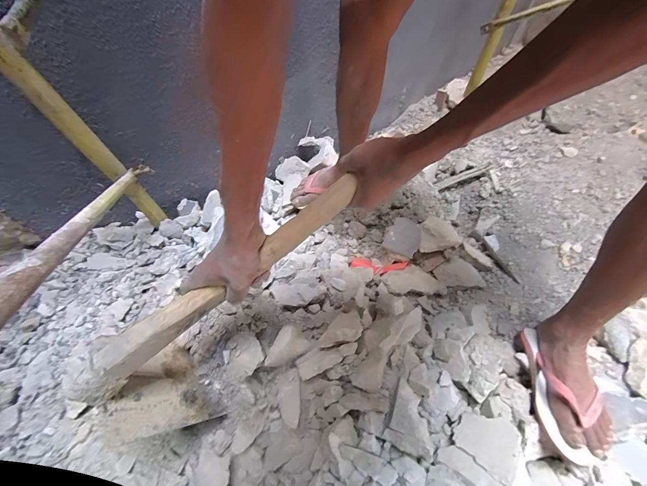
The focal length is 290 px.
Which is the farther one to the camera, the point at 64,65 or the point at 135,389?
the point at 64,65

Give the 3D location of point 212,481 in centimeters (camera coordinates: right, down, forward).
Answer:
(-18.4, 39.4, 47.7)

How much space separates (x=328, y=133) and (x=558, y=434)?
0.99 m

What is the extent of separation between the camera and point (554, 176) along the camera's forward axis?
2.719 ft

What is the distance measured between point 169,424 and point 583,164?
1.15 metres

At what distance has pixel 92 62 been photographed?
57.1 cm

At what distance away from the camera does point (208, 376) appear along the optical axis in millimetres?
519

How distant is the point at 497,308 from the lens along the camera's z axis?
69.1 cm

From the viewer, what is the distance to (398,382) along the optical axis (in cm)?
56.4

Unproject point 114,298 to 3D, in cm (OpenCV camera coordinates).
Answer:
(-48.2, 12.7, 66.4)

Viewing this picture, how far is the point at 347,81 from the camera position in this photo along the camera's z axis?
570 mm

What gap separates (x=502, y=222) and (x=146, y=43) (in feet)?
3.15

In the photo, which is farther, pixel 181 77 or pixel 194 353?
pixel 181 77

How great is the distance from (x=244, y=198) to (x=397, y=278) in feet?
1.66

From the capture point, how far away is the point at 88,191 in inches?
27.90

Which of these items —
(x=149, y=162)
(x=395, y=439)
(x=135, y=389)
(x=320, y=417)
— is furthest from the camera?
(x=149, y=162)

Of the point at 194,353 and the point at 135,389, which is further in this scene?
the point at 194,353

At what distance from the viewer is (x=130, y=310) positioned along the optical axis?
0.64m

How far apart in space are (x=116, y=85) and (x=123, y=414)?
24.82 inches

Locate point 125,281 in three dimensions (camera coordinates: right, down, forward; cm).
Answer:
(-48.5, 9.4, 70.6)

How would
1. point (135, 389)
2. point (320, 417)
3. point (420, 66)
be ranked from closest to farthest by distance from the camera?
point (135, 389)
point (320, 417)
point (420, 66)

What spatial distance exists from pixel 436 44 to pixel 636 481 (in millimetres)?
1273

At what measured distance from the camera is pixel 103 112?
0.62 m
